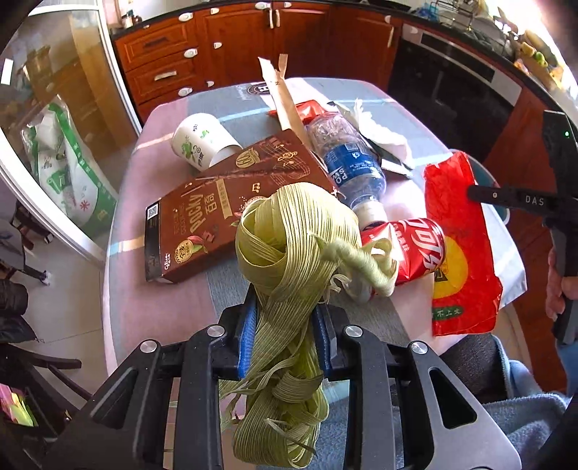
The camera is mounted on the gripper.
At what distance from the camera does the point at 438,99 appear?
Maybe 62.5 cm.
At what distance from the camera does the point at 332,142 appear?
Maybe 22.2 cm.
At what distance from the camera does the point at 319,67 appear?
Maybe 112.4 cm.
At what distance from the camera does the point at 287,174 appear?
Maybe 18.9 cm.
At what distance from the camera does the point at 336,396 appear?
Maybe 14.5 cm.
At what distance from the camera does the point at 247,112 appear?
Maybe 36.2 cm.
